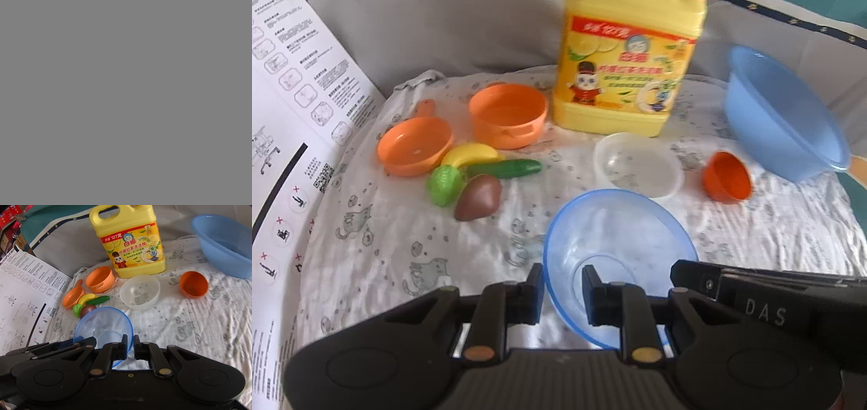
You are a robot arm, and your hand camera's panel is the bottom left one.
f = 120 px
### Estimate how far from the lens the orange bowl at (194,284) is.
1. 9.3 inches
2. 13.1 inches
1

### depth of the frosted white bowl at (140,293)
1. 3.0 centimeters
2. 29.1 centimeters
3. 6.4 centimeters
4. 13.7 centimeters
2

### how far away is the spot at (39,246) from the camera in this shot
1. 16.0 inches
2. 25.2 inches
1

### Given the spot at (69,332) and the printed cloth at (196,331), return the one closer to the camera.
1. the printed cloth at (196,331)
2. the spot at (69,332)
1

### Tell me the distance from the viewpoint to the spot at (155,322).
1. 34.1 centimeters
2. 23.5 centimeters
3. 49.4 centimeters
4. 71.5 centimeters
2

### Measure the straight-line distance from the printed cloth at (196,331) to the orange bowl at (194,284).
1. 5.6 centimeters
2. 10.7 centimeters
2

